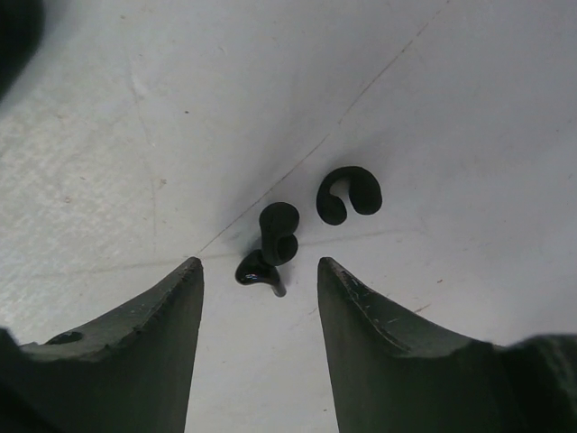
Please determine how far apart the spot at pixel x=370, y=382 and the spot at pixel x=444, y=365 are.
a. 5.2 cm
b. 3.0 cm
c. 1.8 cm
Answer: b. 3.0 cm
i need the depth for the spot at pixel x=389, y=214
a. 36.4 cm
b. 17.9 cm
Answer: b. 17.9 cm
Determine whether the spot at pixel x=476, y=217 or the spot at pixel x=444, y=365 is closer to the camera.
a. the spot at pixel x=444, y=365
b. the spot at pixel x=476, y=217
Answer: a. the spot at pixel x=444, y=365
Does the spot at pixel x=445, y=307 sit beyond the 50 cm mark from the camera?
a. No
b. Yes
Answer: a. No
